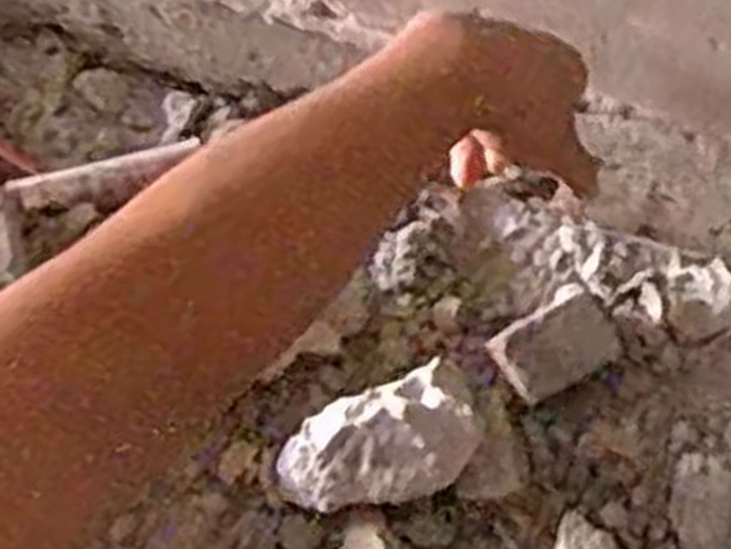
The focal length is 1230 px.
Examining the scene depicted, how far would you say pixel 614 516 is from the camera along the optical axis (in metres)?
0.705

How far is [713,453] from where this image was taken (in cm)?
71.2

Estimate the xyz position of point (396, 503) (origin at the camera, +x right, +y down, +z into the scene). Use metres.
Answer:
(0.019, 0.125, 0.695)

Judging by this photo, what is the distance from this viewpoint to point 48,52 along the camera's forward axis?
0.835 meters

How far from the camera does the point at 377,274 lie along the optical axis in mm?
770

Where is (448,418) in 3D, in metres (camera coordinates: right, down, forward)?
(0.045, 0.076, 0.667)

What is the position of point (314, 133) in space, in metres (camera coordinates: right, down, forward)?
(-0.017, -0.048, 0.414)

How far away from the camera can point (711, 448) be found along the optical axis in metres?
0.713

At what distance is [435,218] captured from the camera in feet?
2.565

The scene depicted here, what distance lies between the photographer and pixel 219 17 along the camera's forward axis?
28.60 inches

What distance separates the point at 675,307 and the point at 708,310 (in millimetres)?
20

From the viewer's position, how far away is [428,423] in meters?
0.673

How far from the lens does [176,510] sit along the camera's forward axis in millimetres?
726
